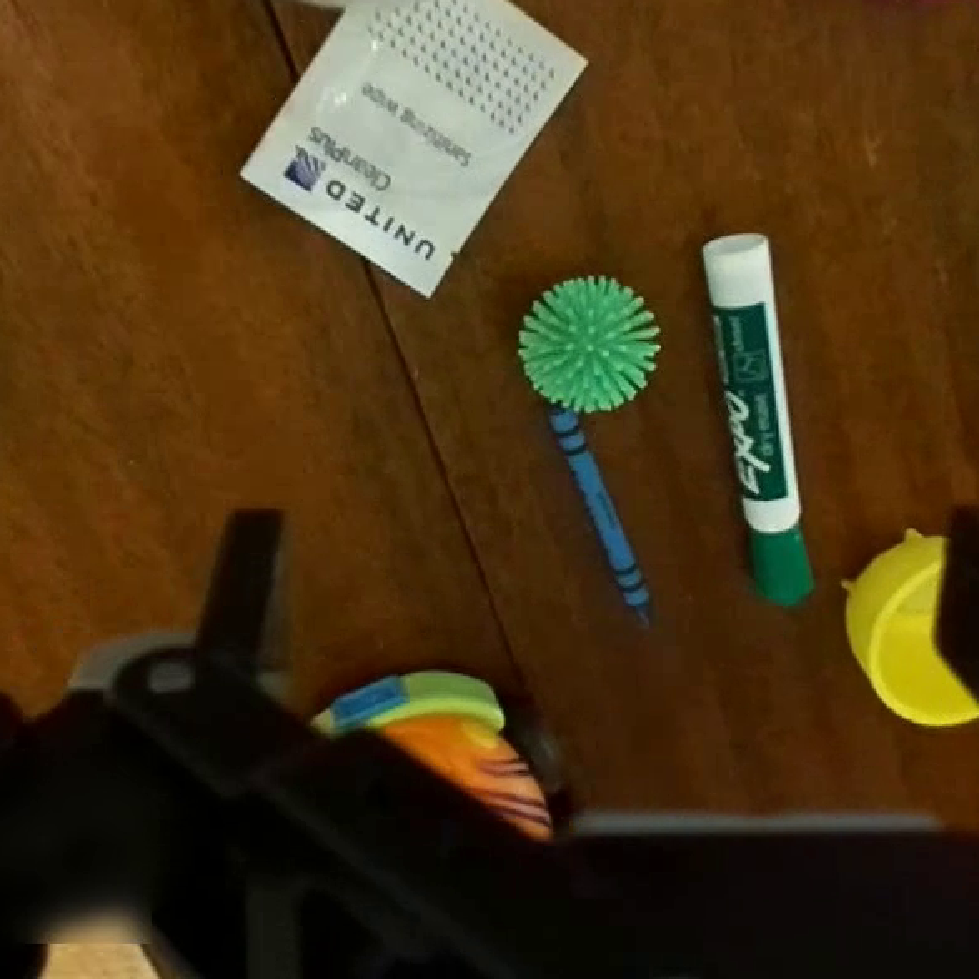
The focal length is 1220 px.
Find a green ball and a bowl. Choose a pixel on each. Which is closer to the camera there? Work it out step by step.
Green ball: pixel (591, 343), depth ≈ 33.5 cm
Bowl: pixel (891, 621), depth ≈ 39.2 cm
Depths: 33.5 < 39.2
Closer to the camera: green ball
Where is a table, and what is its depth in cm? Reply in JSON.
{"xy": [100, 313], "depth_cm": 34.3}
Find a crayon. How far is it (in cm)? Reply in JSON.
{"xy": [598, 515], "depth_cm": 37.2}
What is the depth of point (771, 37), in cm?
34.9
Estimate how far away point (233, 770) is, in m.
0.10
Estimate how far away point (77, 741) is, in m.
0.11
